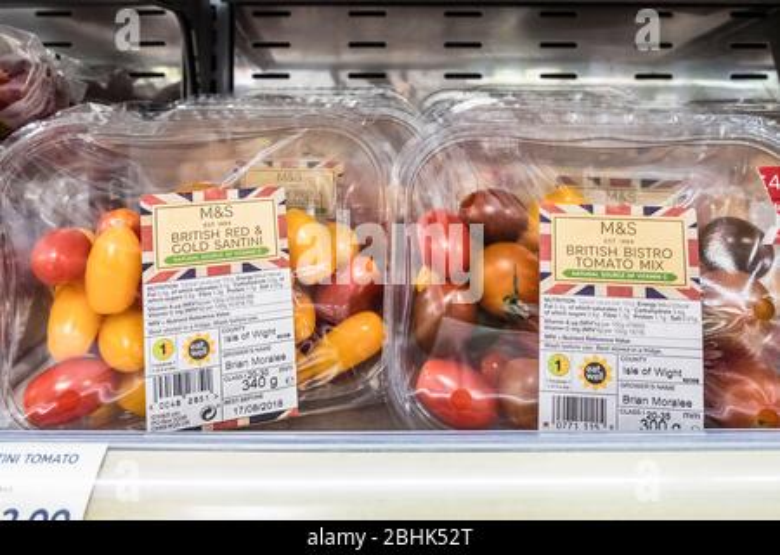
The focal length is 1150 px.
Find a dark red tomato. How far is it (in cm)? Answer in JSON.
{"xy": [70, 391], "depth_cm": 49.1}
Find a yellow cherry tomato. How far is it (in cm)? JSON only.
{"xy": [113, 271], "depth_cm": 49.3}
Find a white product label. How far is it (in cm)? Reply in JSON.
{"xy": [217, 309], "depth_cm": 48.6}
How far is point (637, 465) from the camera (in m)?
0.411
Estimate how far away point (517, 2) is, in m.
0.639
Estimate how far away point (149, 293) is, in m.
0.487
